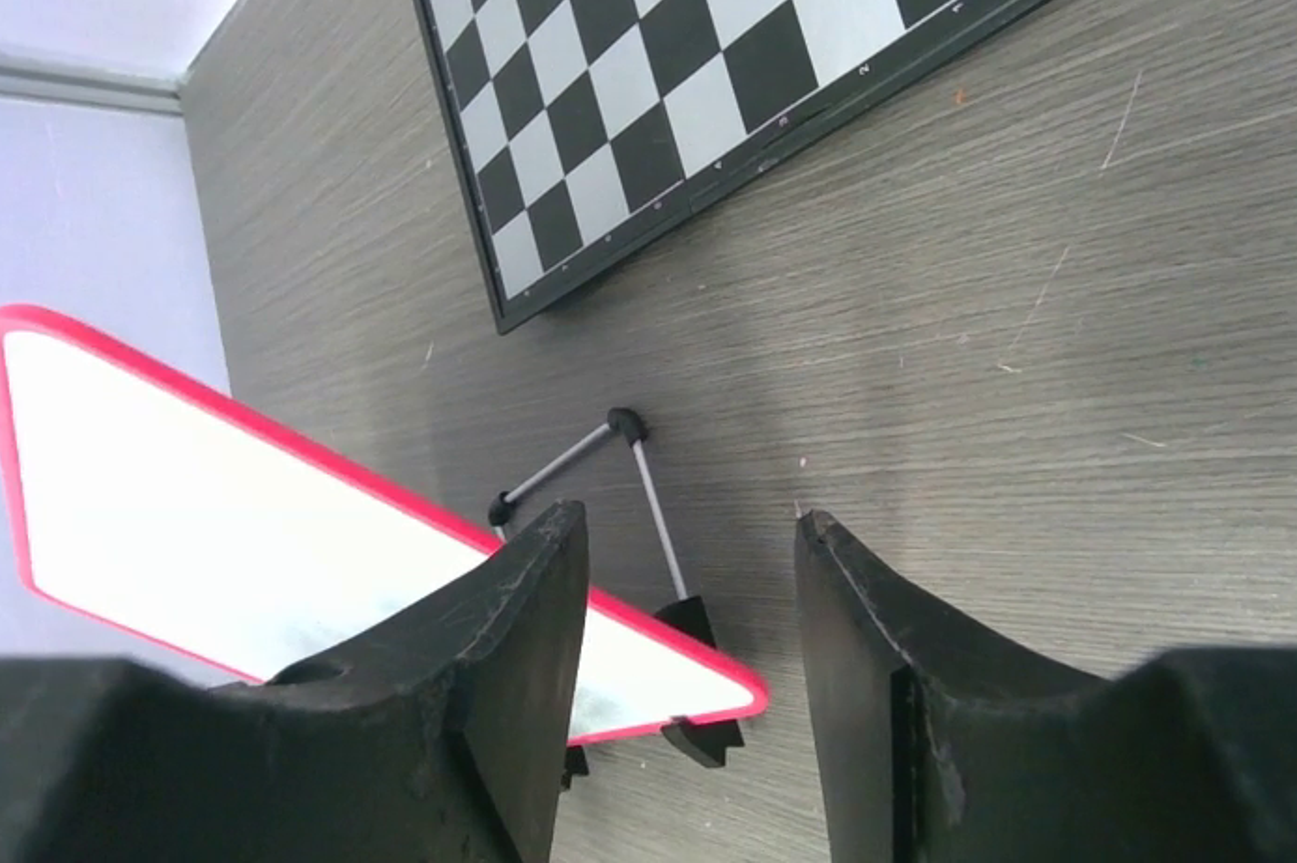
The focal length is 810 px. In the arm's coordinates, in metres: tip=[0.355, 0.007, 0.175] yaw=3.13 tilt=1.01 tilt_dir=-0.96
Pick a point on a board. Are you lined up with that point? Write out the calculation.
Board: pixel (636, 79)
Spot straight below the gripper: (1028, 438)
Offset right in the picture ~ -0.162 m
Offset up in the picture ~ 0.141 m
Picture right, in the arm's axes = (cos(yaw), sin(yaw)) = (cos(3.13), sin(3.13)) = (-1.000, 0.012)
Picture up, in the arm's axes = (-sin(yaw), cos(yaw)) = (-0.012, -1.000)
Move = offset right * picture right + offset up * picture up = -0.162 * (-1.000, 0.012) + 0.141 * (-0.012, -1.000) = (0.160, -0.143) m
Target = tip + move = (0.355, 0.007) + (0.160, -0.143) = (0.515, -0.136) m
Distance to move = sqrt(0.160**2 + (-0.143)**2) = 0.215 m
Lined up (within 0.02 m)? 0.215 >= 0.02, so no
